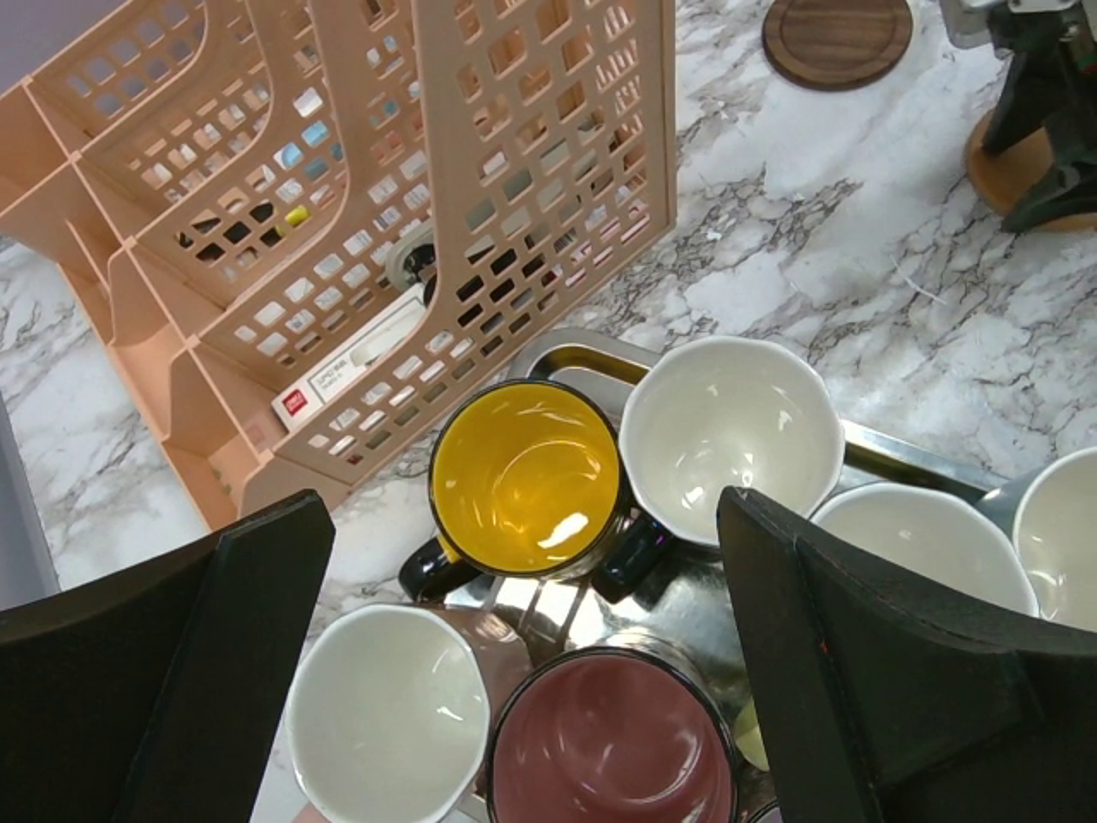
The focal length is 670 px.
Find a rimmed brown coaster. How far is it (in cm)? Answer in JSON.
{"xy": [828, 43], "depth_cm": 42.0}
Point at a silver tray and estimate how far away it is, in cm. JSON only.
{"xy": [679, 607], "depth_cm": 34.9}
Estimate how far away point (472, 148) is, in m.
0.250
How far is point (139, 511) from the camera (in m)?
0.422
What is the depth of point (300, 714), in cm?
26.2
